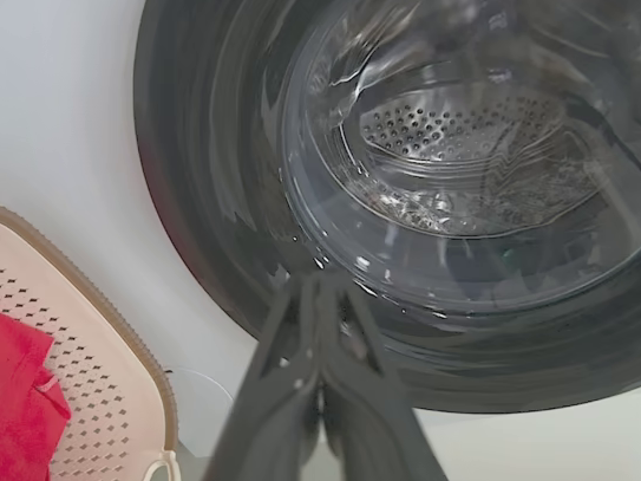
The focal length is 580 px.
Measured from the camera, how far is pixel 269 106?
39.2 cm

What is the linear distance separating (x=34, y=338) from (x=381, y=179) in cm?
31.0

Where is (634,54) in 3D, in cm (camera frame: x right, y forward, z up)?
(19.6, 34.9, 11.6)

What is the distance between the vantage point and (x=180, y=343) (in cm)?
56.8

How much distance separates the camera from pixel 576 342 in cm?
45.4

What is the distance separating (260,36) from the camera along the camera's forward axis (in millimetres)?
351

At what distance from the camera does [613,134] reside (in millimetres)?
395

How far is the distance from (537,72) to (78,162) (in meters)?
0.35

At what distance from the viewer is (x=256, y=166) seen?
16.35 inches

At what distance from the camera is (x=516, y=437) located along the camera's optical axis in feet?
3.93

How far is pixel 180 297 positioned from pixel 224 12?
27.4cm

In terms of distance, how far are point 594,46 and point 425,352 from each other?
0.873ft

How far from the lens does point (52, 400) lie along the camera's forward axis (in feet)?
1.62

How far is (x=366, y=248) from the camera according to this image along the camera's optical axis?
47.7 cm

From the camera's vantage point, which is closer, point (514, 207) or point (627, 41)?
point (627, 41)

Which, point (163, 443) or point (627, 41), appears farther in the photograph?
point (163, 443)

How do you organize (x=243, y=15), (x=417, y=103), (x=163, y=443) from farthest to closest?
(x=163, y=443), (x=417, y=103), (x=243, y=15)

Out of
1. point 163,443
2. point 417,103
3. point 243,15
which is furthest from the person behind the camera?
point 163,443

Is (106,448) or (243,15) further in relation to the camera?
(106,448)

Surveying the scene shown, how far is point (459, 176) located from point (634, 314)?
164mm

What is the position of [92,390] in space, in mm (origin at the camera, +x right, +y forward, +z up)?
(-202, 516, -131)

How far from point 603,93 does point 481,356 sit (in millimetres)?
225

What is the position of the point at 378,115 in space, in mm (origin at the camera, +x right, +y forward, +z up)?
(42, 422, 94)
